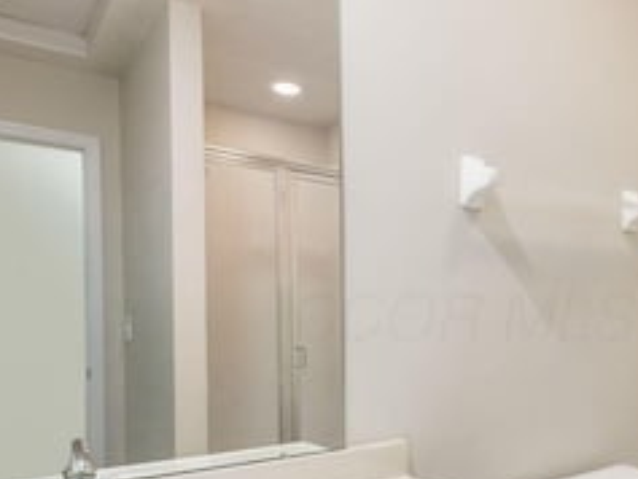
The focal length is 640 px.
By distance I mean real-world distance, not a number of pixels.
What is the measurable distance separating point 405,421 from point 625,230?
2.92 ft

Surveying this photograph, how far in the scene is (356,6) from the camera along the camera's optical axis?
1.39 meters

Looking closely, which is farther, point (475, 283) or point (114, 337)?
point (475, 283)

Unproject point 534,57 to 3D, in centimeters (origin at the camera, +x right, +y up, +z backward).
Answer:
(56, 46, -161)

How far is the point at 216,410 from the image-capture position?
1.22m

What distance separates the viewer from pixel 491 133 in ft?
4.98

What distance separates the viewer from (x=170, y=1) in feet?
4.20

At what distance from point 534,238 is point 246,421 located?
32.6 inches

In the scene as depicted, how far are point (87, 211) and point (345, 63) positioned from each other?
57 cm

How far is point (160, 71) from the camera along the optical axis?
1.26 metres

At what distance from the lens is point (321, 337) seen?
1.30 metres

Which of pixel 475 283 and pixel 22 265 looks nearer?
pixel 22 265

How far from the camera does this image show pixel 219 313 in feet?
4.12

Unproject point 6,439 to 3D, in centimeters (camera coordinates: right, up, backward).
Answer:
(-47, -32, -110)

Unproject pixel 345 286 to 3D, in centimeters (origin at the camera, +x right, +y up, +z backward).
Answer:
(7, -10, -131)

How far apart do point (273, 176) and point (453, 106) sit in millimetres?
465

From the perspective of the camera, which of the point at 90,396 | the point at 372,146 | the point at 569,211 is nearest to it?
the point at 90,396

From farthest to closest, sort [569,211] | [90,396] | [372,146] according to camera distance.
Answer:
[569,211] → [372,146] → [90,396]

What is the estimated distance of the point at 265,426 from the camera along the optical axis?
4.05 feet

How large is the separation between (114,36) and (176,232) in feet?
1.11

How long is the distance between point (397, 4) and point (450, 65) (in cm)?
17

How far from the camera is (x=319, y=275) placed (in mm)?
1307
